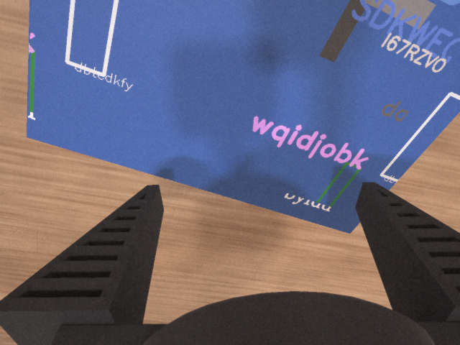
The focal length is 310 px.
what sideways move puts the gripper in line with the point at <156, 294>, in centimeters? left by 9.9
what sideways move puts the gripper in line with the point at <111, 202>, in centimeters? left by 12.0
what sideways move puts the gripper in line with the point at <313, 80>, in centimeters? right by 2.2
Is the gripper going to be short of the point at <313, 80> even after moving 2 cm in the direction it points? Yes
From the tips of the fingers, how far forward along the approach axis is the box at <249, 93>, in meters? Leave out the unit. 0.031
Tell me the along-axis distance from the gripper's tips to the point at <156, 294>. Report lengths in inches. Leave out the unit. 4.7
